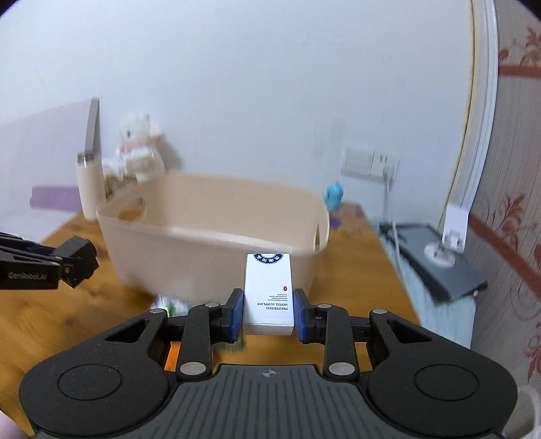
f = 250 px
Query: What's the length of the vector from the spot at (468,119) to the spot at (459,330) in centimeters? Just the number.
Result: 62.9
Query: What's the length of the vector from the spot at (313,209) to the spot at (183,200) in centimeters? Just the number.
Result: 23.5
Query: What's the length of the vector from the spot at (287,88) to the spot at (115,268) in centimeters? Just the number.
Result: 58.3
Query: The spot at (115,268) or the spot at (183,200), which one's closer?
Result: spot at (115,268)
Query: Does the spot at (459,330) appear closer to the camera than the spot at (287,88) in this picture? (Y/N)
Result: Y
Query: does the camera sit more than 20 cm from the spot at (380,48)
(Y/N)
Result: Y
Query: Identify the one closer to the camera: the spot at (313,209) or the spot at (468,119).
Result: spot at (313,209)
